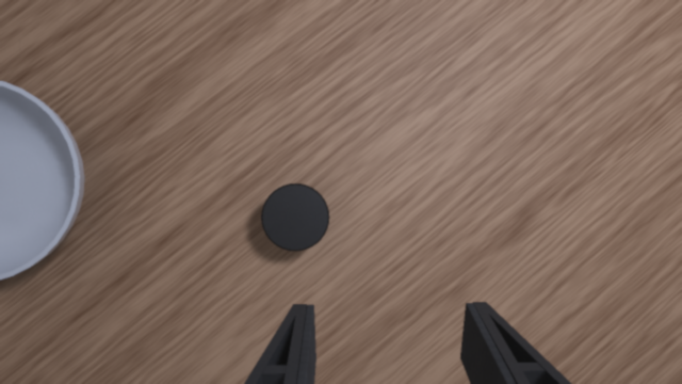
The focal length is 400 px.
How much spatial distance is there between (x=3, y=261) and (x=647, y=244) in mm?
480

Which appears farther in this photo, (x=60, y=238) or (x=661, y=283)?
(x=661, y=283)

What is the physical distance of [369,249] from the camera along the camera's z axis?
1.007 ft

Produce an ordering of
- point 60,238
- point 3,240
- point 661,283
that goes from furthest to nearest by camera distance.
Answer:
1. point 661,283
2. point 3,240
3. point 60,238

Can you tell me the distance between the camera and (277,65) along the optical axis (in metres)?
0.303

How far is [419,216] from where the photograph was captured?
1.017 ft

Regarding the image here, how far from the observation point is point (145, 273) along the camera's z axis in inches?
11.61

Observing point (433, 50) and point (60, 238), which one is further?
point (433, 50)

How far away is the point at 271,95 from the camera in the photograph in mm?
303

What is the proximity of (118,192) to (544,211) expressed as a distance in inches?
12.83

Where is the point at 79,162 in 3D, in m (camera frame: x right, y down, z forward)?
(-0.171, -0.019, 0.260)

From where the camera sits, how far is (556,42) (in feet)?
1.046

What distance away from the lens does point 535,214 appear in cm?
31.7

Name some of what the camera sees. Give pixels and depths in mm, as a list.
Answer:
- cylinder [295, 217]: 274 mm

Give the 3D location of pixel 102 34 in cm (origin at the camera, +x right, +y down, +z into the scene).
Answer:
(-17.5, -11.6, 29.4)

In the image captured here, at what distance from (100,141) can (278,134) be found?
0.426ft

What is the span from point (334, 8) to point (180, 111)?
140 mm

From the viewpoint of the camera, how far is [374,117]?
0.308 metres
